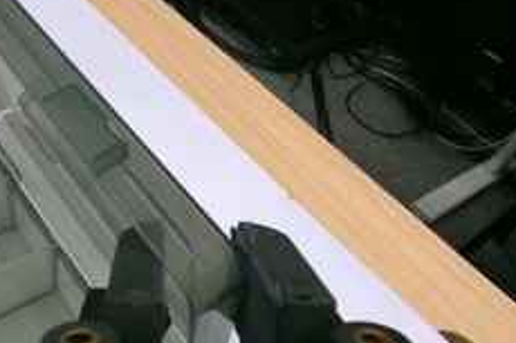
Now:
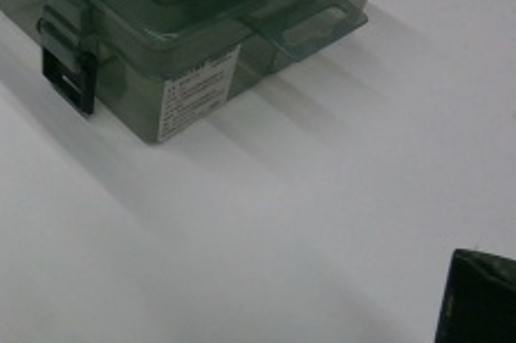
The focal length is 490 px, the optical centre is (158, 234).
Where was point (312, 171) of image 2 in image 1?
out of view
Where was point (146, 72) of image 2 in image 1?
out of view
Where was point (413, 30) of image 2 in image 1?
out of view
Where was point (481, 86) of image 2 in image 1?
out of view
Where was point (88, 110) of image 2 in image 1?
out of view
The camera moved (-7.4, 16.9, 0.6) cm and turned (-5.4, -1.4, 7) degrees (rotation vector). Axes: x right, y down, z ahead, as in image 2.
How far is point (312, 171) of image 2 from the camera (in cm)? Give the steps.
Same point in image 1: out of view, so can't triangulate
Depth ≈ 17.8 cm
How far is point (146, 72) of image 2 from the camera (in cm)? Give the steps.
Same point in image 1: out of view, so can't triangulate
Depth ≈ 14.7 cm
